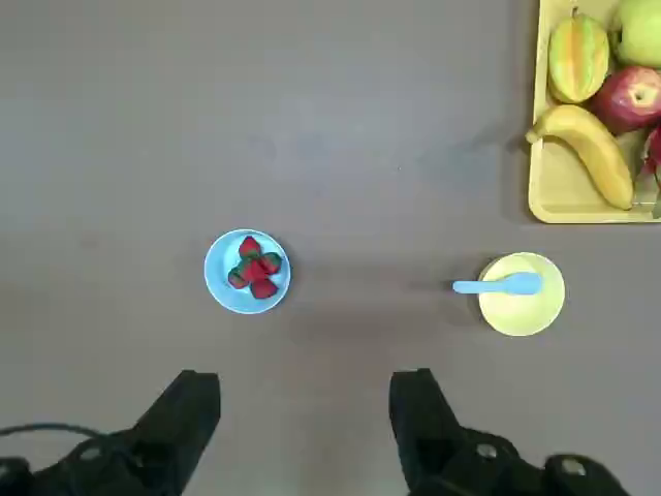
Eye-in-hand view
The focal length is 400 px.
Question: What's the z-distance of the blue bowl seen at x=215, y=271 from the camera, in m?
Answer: 0.567 meters

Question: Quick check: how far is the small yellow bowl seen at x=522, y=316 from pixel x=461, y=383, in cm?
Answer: 14.2 centimeters

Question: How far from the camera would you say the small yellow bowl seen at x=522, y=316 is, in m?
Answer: 0.576 meters

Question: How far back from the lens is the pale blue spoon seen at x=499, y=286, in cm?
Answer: 55.0 centimeters

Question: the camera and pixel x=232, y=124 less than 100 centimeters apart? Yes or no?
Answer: yes

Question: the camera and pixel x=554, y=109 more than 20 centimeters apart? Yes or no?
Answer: yes

